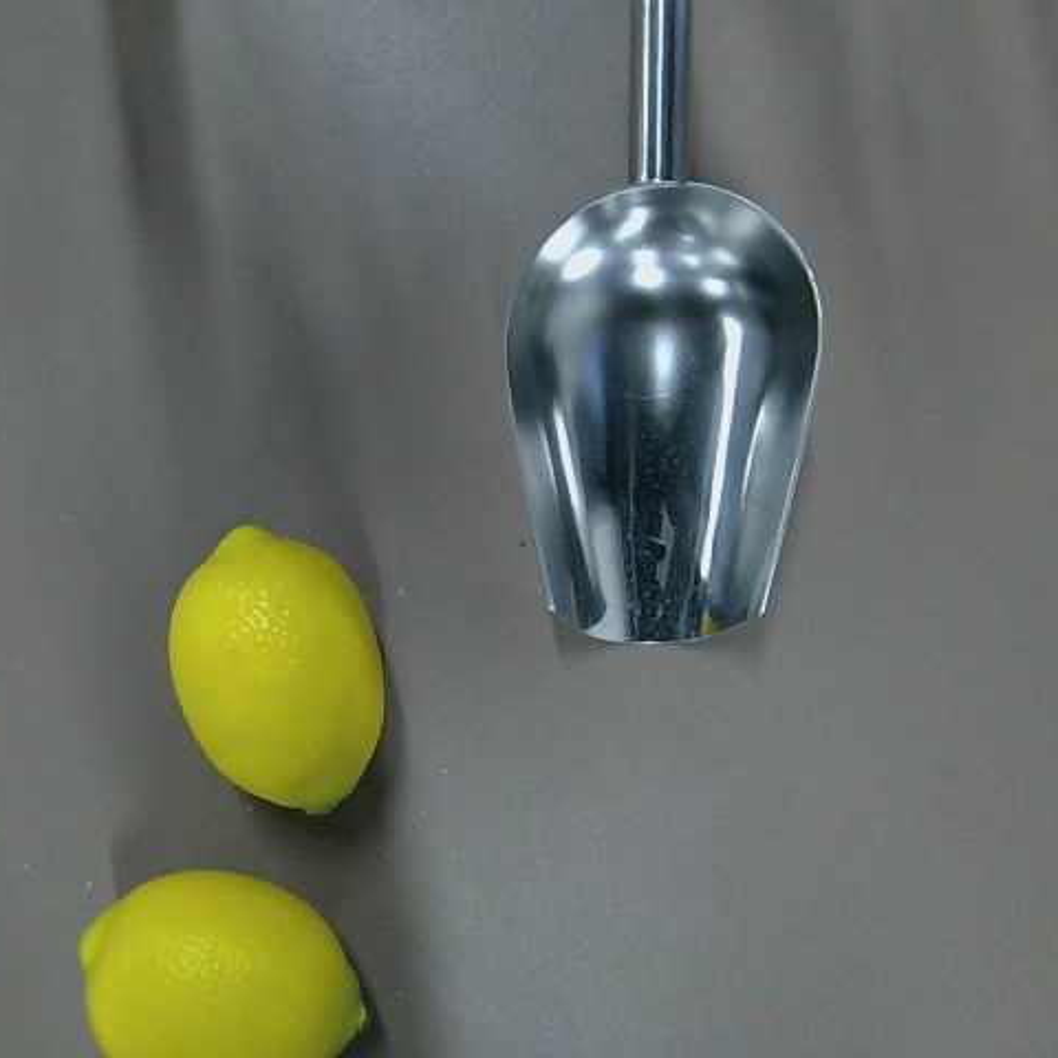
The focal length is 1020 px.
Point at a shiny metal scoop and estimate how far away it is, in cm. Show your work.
Position in the image: (666, 309)
Edge pixels: (510, 320), (818, 320)
Apparent size = 818 - 510 = 308 px
Real size ≈ 9.4 cm
Distance from the camera = focal length · real size / apparent size = 1020 · 9.4 / 308 = 31.1 cm
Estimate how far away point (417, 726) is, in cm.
35.6
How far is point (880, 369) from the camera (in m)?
0.346
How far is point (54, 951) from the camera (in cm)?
36.5
